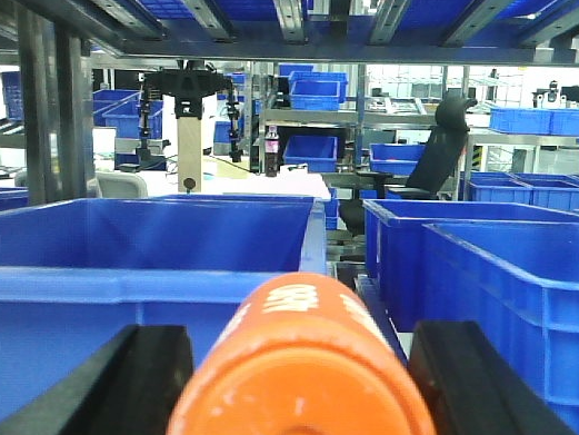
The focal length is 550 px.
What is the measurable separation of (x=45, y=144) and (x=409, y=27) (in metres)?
0.73

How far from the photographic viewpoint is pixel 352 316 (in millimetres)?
116

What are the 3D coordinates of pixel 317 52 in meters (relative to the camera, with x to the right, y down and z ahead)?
(0.056, -0.331, 1.093)

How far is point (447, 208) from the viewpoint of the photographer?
1.19 metres

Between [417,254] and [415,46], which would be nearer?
[417,254]

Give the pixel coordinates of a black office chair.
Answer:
(438, 154)

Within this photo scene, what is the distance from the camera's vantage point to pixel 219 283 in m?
0.31

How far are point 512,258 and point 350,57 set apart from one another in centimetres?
54.2

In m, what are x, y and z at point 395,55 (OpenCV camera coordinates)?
(0.213, -0.327, 1.097)

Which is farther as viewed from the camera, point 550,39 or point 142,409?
point 550,39

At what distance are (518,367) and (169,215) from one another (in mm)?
497

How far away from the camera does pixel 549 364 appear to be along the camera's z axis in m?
0.36

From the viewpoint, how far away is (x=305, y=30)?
1.05 meters

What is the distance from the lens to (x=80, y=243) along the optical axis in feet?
2.44

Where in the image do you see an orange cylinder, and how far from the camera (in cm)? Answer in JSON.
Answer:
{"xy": [299, 405], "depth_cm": 8.6}

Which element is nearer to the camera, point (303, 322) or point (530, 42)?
point (303, 322)

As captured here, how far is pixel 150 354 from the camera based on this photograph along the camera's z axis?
10.3 cm

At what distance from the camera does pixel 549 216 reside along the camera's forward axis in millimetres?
1007
